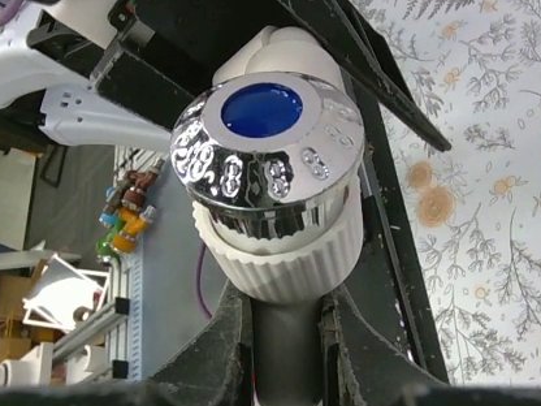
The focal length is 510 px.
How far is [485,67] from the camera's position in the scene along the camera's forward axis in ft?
1.58

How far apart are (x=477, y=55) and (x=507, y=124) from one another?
0.09 meters

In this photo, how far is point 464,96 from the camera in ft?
1.60

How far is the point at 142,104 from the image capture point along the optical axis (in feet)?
0.68

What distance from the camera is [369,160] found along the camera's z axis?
0.56 metres

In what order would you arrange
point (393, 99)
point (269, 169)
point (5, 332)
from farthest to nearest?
point (5, 332), point (393, 99), point (269, 169)

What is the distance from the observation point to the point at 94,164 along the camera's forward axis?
3.72m

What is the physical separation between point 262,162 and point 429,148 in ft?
1.45

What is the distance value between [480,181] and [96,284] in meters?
2.98

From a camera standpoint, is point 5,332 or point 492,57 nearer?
point 492,57

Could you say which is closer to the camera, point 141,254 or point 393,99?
point 393,99

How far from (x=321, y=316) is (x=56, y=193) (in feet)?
14.63

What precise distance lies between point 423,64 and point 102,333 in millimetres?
692

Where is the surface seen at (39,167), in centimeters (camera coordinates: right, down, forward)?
(-211.6, -32.4, 481.1)

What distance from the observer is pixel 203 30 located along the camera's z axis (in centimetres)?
21.0

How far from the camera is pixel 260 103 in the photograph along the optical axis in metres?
0.10

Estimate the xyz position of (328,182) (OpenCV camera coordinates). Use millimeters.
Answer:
(10, -4, 91)

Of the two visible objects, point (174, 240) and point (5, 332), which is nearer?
point (174, 240)

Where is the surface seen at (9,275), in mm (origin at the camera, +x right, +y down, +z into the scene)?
(-1673, 466, 3335)

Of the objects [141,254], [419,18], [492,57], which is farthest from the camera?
[141,254]

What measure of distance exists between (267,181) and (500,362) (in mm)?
367

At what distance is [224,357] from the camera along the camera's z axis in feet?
0.29

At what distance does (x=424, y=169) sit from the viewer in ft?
1.64
